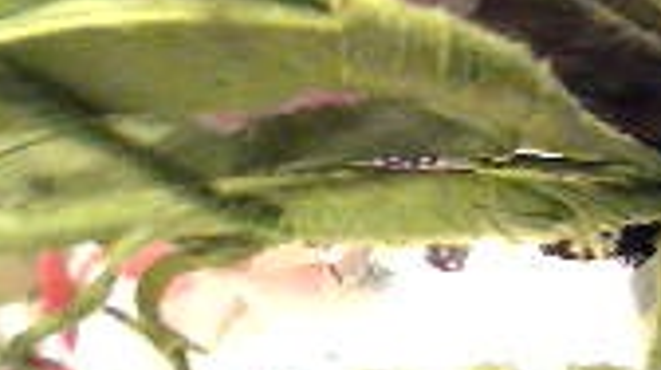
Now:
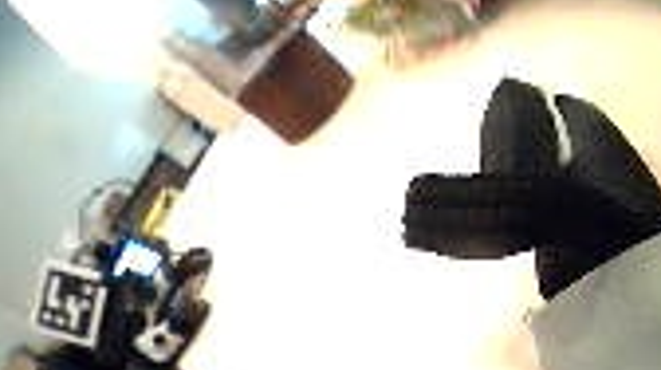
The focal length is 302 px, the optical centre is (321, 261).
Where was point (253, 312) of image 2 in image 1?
out of view
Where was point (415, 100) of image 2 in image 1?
[556, 343]
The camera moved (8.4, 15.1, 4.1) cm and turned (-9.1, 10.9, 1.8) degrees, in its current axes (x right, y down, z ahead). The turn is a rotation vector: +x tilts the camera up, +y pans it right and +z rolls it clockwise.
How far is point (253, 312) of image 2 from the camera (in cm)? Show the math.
Match in image 1: out of view, so can't triangulate
Estimated depth ≈ 25.7 cm
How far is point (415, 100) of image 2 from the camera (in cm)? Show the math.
Match in image 1: (556, 343)
Lens distortion: too large to triangulate
Estimated depth ≈ 21.1 cm
